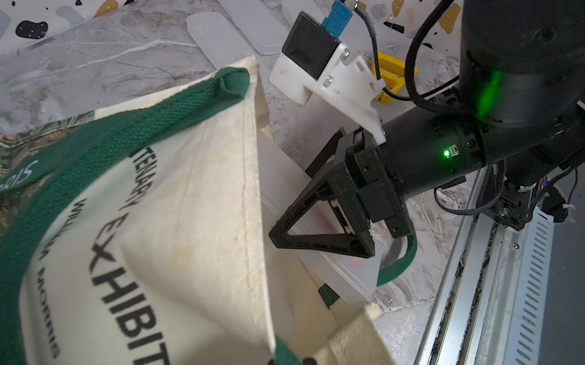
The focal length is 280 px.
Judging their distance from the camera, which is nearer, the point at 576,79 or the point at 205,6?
the point at 576,79

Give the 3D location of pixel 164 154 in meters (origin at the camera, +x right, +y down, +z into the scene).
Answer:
(-0.070, -0.014, 0.160)

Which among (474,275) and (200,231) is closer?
(200,231)

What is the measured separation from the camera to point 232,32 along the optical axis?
60.4 centimetres

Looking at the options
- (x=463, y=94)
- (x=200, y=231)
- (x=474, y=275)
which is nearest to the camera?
(x=200, y=231)

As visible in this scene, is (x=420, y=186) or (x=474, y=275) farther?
(x=474, y=275)

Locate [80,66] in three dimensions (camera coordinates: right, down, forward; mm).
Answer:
(-338, -170, 483)

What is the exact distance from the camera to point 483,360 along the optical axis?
1.023 feet

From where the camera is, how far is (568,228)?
44.5cm

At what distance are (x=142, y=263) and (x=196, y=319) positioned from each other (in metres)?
0.03

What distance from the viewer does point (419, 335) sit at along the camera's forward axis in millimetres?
320

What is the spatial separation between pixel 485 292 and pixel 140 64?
0.62 meters

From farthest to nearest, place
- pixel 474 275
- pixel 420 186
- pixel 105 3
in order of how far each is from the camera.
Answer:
pixel 105 3, pixel 474 275, pixel 420 186

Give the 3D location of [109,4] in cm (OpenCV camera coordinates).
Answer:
(-35.6, -32.1, 60.1)

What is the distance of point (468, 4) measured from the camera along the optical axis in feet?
0.47

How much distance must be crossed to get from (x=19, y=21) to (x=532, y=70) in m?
0.68

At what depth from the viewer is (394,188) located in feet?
0.63

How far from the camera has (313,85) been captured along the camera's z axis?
0.20 metres

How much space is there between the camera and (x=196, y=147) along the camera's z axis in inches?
5.96

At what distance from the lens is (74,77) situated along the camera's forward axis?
466 millimetres

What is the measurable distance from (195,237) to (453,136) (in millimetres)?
168

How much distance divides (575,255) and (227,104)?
0.55 m

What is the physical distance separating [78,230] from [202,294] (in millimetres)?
92
